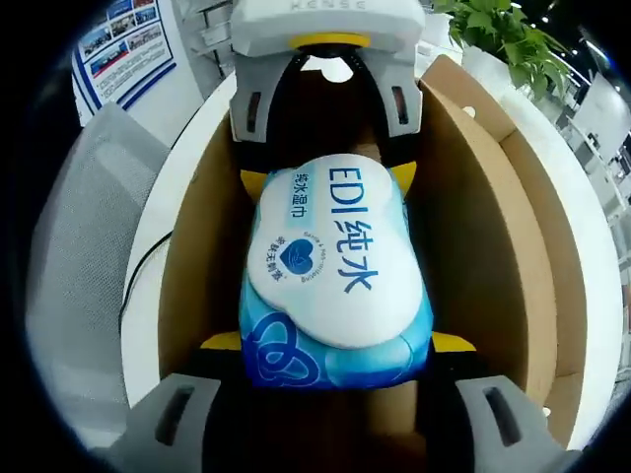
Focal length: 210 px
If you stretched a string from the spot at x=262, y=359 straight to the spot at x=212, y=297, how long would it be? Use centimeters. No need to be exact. approx. 5cm
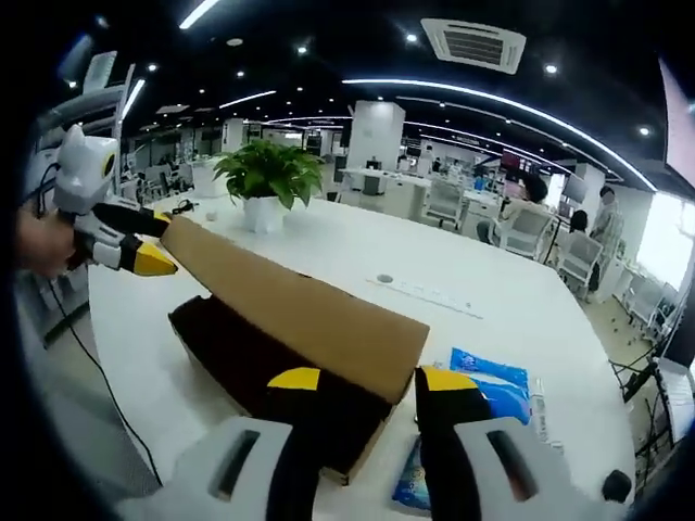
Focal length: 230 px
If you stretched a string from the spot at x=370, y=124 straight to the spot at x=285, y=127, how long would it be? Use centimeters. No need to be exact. approx. 288cm
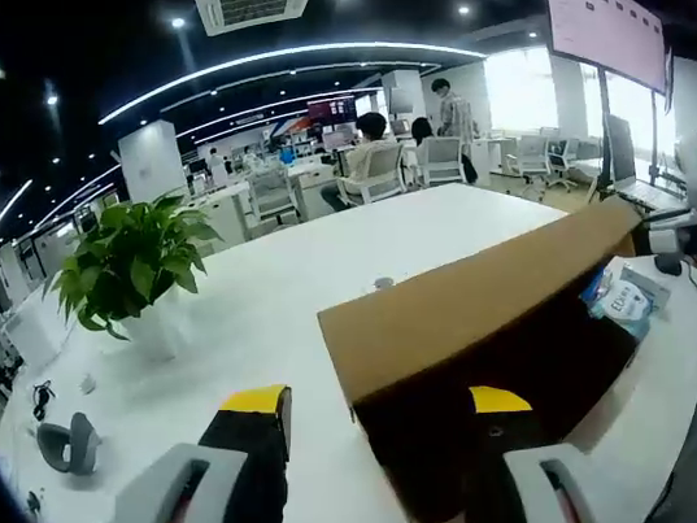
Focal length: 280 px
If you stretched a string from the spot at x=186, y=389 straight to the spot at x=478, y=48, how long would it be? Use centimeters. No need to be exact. approx. 612cm
